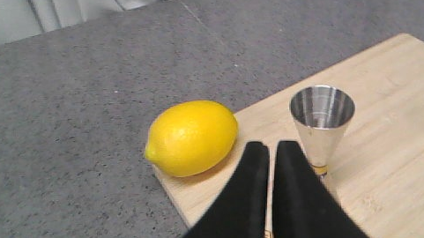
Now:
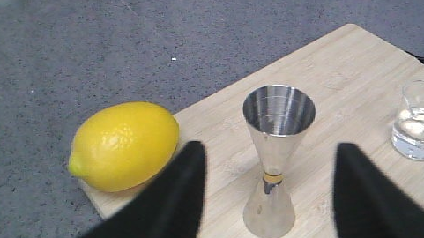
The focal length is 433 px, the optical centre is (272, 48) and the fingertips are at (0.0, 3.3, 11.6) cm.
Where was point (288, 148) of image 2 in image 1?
[331, 142]
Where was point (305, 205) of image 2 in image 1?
[351, 198]
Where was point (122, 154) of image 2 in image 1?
[189, 144]
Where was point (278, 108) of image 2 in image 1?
[322, 107]
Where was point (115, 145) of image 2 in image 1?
[183, 135]
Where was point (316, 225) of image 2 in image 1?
[361, 216]
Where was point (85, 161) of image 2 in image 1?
[158, 149]
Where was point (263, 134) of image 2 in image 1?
[307, 128]
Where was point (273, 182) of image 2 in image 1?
[319, 173]
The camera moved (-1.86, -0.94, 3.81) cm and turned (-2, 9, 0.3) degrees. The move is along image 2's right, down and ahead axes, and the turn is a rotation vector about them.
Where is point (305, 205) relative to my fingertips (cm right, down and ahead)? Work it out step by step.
Same point in image 1: (351, 198)
Lens distortion: small
Corrected for the turn = (351, 198) rotated by (2, -9, -0.3) degrees = (282, 179)
Parallax in y = 179 - 205 = -26 px
Pixels from centre = 179 - 48 = 131 px
Depth = (focal length × move down - pixels from centre × move ahead) / parallax = (433 × (-0.94) - 131 × 3.81) / (-26) = (-407.02 - 499.11) / (-26) = -906.13 / (-26) = 34.9 cm
Right of the camera = (x - centre x) × depth / focal length = (305 - 272) × 34.9 / 433 = 2.7 cm
Down from the camera = (y - centre y) × depth / focal length = (205 - 48) × 34.9 / 433 = 12.7 cm
From the fingertips = (right, down, depth) - fingertips = (2.7, 12.7, 34.9) - (0.0, 3.3, 11.6) = (2.7, 9.4, 23.3) cm
Would closing now pinch that exact spot? no
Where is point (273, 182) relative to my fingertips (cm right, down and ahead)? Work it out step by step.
Same point in image 1: (319, 173)
Lens distortion: small
Corrected for the turn = (319, 173) rotated by (2, -9, -0.3) degrees = (251, 156)
Parallax in y = 156 - 182 = -26 px
Pixels from centre = 156 - 48 = 108 px
Depth = (focal length × move down - pixels from centre × move ahead) / parallax = (433 × (-0.94) - 108 × 3.81) / (-26) = (-407.02 - 411.48) / (-26) = -818.5 / (-26) = 31.5 cm
Right of the camera = (x - centre x) × depth / focal length = (273 - 272) × 31.5 / 433 = 0.1 cm
Down from the camera = (y - centre y) × depth / focal length = (182 - 48) × 31.5 / 433 = 9.7 cm
From the fingertips = (right, down, depth) - fingertips = (0.1, 9.7, 31.5) - (0.0, 3.3, 11.6) = (0.1, 6.4, 19.9) cm
Would closing now pinch that exact spot? no
